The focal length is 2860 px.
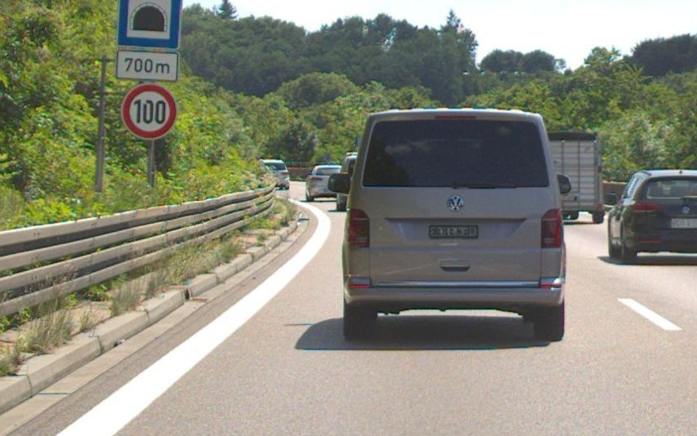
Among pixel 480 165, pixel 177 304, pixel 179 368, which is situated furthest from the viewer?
pixel 177 304

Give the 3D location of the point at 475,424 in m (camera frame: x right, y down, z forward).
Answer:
(0.72, 1.17, 16.32)

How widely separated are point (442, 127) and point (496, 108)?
464mm

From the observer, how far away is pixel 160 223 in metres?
32.3

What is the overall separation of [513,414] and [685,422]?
40.9 inches

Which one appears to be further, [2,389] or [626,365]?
[626,365]

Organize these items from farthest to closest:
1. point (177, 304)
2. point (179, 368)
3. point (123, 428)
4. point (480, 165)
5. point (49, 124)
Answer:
1. point (49, 124)
2. point (177, 304)
3. point (480, 165)
4. point (179, 368)
5. point (123, 428)

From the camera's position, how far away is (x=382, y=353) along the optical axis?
73.2 feet

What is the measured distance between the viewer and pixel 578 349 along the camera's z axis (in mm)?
22583

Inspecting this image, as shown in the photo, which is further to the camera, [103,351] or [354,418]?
[103,351]

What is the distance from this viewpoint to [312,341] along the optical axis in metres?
23.6

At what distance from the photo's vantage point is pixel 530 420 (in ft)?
54.7

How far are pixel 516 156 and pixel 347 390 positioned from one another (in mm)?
4608

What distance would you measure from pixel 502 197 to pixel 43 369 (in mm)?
5318

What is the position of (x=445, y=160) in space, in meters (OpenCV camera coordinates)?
(0.77, -0.45, 22.82)

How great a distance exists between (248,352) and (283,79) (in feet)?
53.5

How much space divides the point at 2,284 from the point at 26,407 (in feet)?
11.7

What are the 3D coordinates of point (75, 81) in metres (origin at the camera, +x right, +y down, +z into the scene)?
(-4.88, -2.43, 51.52)

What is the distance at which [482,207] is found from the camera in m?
22.6

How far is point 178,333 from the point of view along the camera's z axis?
24511 mm

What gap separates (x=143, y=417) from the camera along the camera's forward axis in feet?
54.4

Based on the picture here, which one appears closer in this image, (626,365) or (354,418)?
(354,418)

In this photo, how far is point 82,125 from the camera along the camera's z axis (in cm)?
5110
